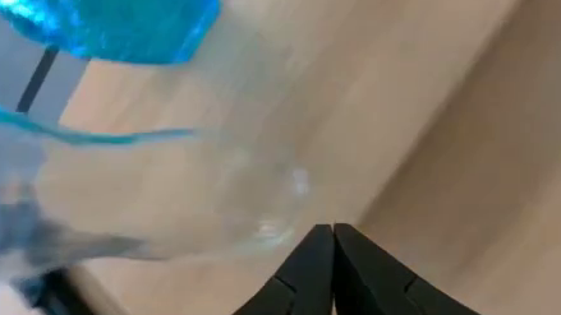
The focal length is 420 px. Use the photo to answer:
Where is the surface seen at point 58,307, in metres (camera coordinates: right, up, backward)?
(-0.155, -0.106, -0.291)

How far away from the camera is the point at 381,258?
0.08 m

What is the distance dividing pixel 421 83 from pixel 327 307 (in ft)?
0.46

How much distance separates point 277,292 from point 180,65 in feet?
0.63

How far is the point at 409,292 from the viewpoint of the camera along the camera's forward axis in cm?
6.6

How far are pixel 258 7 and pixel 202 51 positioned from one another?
0.04m

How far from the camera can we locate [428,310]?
0.06m

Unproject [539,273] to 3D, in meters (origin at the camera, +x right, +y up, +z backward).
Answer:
(0.123, -0.055, -0.189)

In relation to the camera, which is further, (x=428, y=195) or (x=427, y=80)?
(x=428, y=195)

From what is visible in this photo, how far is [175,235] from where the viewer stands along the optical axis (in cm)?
22.3

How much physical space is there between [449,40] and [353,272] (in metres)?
0.14

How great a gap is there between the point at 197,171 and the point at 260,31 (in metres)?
0.08

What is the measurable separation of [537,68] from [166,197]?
20.1cm

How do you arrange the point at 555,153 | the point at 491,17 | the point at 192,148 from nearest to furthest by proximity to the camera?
the point at 491,17 → the point at 555,153 → the point at 192,148

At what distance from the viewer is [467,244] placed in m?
0.20

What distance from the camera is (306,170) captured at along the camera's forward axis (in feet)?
0.65

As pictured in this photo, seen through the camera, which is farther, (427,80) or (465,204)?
(465,204)

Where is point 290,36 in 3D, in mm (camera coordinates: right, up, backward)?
(5, 60, -208)

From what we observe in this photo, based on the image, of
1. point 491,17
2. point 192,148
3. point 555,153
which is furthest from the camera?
point 192,148

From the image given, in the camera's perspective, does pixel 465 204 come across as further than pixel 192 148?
No

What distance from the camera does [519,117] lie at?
200 mm

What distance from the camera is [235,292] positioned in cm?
20.7

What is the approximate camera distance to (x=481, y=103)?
0.21 m
